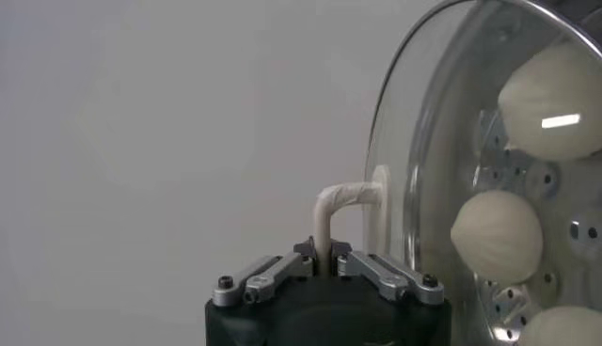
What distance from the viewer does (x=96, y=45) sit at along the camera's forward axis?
0.442 m

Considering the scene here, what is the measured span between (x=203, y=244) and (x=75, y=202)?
0.187 m

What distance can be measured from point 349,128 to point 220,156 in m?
0.201

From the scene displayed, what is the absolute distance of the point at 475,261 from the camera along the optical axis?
0.248m

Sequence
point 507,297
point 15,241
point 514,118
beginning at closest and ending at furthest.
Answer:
1. point 514,118
2. point 507,297
3. point 15,241

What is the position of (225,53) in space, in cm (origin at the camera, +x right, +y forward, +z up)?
(-11.8, 47.2, 18.5)

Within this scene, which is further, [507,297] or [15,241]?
[15,241]

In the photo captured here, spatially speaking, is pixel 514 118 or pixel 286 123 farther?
pixel 286 123

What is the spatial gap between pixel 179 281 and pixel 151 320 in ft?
0.222

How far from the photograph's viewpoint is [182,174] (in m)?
0.454

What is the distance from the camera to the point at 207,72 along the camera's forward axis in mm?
466

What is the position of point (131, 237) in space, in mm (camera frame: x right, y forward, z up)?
(-247, 444, -91)

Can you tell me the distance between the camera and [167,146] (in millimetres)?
452

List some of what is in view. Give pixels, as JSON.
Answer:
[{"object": "handle", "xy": [343, 203]}, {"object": "lid", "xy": [423, 141]}]

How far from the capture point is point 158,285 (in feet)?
1.470

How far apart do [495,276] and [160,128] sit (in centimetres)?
44.3

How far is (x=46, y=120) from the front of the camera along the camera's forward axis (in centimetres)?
43.1

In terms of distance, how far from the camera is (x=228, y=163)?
18.22 inches
